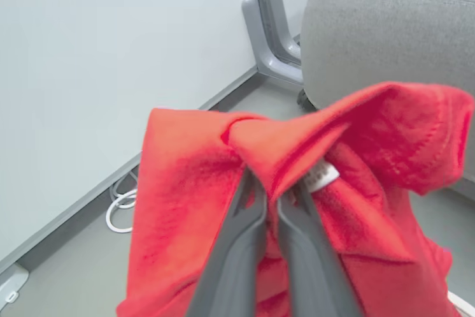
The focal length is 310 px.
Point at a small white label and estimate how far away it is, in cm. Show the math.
Pixel: (323, 173)
Edge pixels: (306, 186), (333, 165)
Apparent span = sqrt((333 - 306)^2 + (186 - 165)^2) = 34 px
Physical span: about 1.0 cm
Distance from the camera = focal length * physical span / apparent span = 310 * 1.0 / 34 = 9.1 cm
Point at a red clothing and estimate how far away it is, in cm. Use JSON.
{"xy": [389, 134], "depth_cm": 9.1}
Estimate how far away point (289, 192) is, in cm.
8.6
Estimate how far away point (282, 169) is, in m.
0.084
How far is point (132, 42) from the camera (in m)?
0.535
